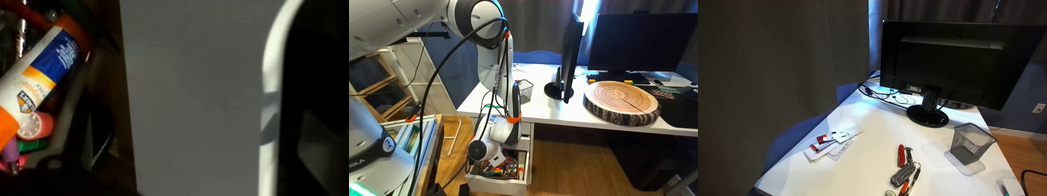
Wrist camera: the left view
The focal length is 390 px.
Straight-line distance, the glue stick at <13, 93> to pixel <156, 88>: 8 cm.
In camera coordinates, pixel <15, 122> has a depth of 21 cm.
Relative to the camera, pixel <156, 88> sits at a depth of 21 cm.
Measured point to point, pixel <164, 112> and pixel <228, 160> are 4 cm apart.
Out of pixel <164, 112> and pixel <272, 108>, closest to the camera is pixel <272, 108>.
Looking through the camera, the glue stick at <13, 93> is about 21 cm away.
